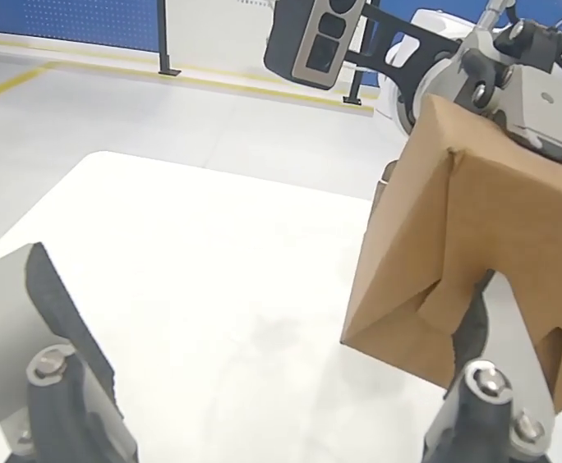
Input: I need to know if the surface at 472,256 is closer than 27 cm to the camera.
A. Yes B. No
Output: A.
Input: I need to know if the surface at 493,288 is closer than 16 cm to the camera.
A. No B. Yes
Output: B.
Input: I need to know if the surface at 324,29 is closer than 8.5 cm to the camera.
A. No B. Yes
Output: A.
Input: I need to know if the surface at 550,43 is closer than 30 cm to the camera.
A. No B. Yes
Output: B.
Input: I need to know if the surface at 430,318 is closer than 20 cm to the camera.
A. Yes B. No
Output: A.
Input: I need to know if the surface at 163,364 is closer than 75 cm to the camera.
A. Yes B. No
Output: A.
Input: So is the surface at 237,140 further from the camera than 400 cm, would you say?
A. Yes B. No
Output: B.
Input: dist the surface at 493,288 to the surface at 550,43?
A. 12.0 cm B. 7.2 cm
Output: A.
